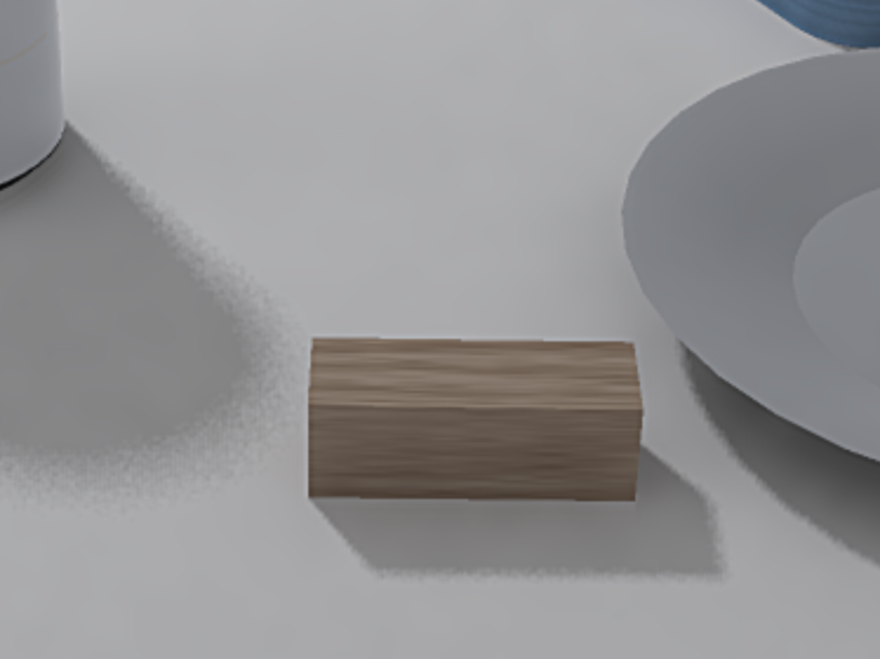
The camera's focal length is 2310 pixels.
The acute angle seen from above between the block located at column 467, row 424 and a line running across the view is 1°.
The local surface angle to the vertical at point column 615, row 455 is 0°.
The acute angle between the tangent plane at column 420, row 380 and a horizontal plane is 0°.
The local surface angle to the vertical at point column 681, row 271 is 68°.
